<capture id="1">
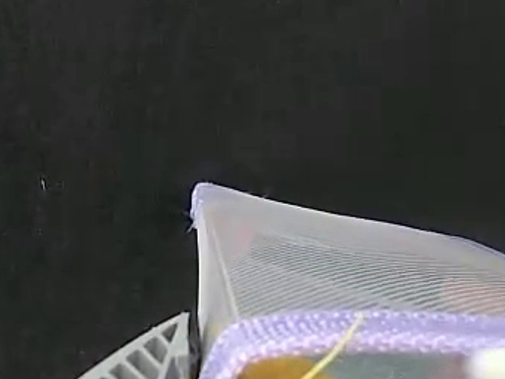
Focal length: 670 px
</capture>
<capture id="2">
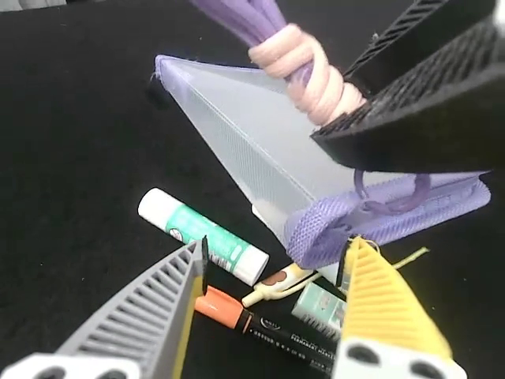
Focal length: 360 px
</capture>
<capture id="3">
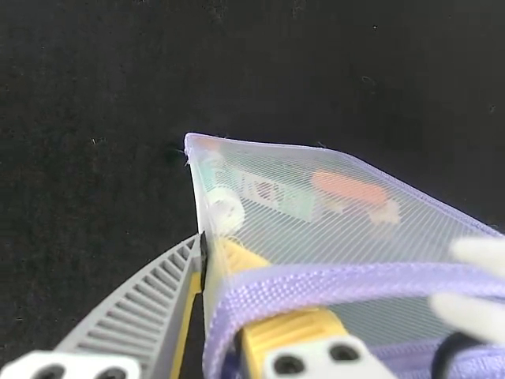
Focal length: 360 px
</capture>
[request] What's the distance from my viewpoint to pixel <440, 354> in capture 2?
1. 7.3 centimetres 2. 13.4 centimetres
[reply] 1
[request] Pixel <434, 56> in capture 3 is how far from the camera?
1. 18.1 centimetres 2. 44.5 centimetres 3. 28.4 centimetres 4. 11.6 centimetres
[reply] 3
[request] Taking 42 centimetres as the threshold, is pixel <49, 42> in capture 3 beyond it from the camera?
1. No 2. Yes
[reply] 1
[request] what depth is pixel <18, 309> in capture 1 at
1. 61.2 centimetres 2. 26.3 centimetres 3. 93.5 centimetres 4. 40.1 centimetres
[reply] 2
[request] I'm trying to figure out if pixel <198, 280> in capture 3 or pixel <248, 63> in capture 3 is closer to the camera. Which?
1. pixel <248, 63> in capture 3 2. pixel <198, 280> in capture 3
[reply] 2
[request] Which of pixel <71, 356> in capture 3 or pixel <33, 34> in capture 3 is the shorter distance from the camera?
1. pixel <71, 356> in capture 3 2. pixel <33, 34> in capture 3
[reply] 1
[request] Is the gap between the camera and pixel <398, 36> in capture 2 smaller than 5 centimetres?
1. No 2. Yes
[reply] 1
